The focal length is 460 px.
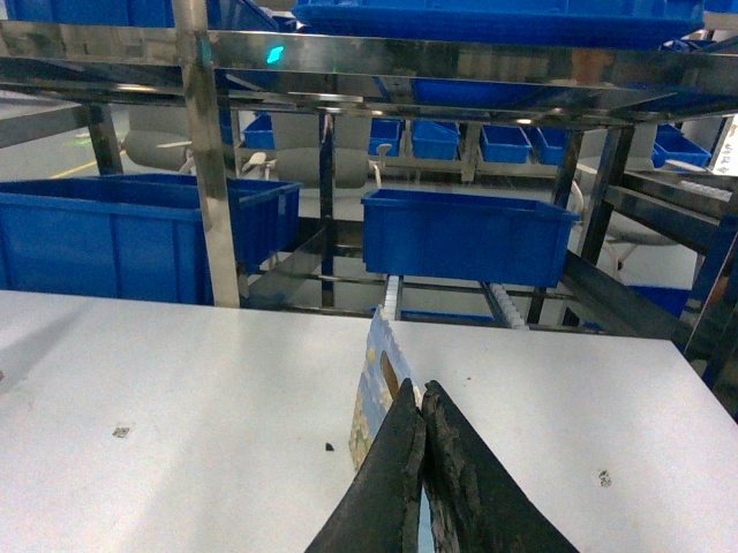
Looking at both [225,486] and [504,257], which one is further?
[504,257]

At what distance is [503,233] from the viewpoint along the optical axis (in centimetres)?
99.2

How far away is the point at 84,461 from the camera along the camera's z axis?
1.386ft

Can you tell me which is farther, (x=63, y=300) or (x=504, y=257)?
(x=504, y=257)

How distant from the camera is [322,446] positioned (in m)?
0.446

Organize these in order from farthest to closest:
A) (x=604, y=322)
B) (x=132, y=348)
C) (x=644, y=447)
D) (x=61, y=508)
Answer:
(x=604, y=322) → (x=132, y=348) → (x=644, y=447) → (x=61, y=508)

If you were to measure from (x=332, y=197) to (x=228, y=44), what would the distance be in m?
0.749

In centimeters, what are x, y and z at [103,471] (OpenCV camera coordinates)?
(-24.9, 16.8, 41.4)

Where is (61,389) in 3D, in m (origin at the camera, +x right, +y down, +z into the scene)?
(-0.349, 0.113, 0.503)

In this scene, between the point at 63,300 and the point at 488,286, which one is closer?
the point at 63,300

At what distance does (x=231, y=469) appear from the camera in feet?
1.381

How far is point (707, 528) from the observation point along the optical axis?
0.391 meters

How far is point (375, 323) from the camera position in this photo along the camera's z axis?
373mm

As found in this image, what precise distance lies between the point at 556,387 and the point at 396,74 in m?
0.398

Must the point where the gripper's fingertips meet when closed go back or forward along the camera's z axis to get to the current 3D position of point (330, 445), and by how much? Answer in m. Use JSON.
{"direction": "forward", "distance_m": 0.347}

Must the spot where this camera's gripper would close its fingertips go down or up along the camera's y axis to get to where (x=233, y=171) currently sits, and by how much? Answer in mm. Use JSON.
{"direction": "up", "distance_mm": 174}

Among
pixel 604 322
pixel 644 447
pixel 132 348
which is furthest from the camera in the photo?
pixel 604 322

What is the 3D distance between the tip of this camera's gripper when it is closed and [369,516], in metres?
0.040

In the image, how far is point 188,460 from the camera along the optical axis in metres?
0.427

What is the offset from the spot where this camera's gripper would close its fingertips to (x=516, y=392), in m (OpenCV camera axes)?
(0.149, 0.097, 0.425)

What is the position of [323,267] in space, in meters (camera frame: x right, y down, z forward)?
(-0.155, -0.056, 1.309)

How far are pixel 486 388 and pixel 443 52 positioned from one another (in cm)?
37.0

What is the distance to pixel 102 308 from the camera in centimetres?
64.3

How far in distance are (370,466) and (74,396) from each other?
542 millimetres

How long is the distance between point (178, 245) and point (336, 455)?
0.433 meters

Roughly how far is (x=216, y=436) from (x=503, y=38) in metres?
0.513

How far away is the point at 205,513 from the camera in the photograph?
383 mm
